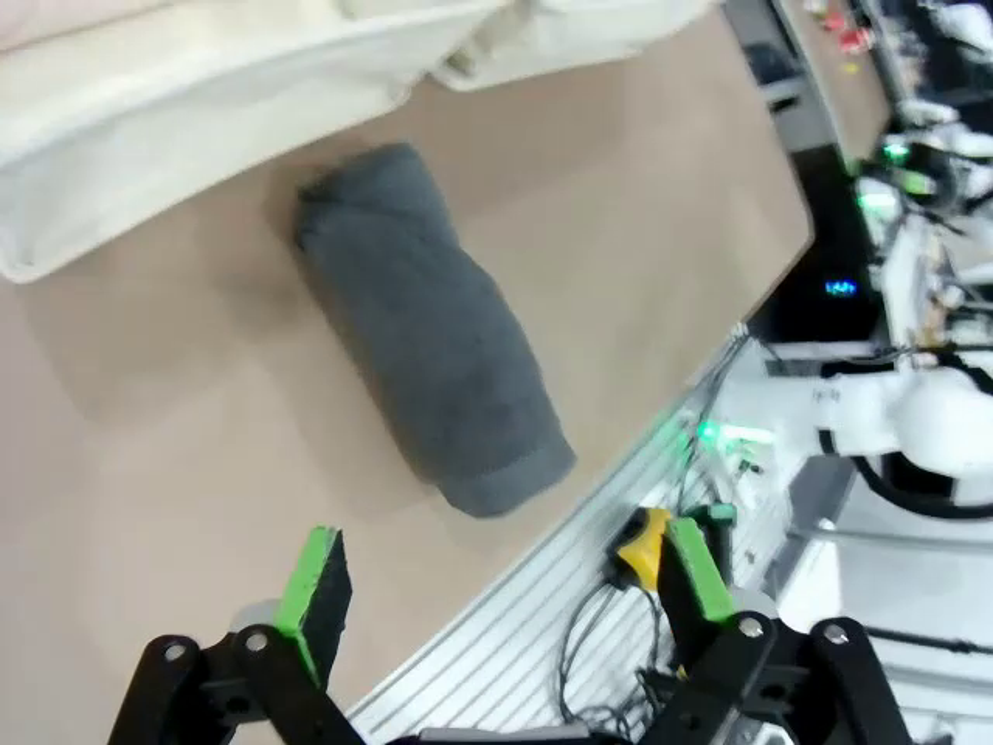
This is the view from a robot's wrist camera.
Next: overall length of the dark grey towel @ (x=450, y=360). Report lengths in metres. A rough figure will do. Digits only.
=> 0.20
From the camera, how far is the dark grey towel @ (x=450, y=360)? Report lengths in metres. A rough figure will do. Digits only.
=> 0.28
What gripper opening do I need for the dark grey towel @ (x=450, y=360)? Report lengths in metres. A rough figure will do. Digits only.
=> 0.08
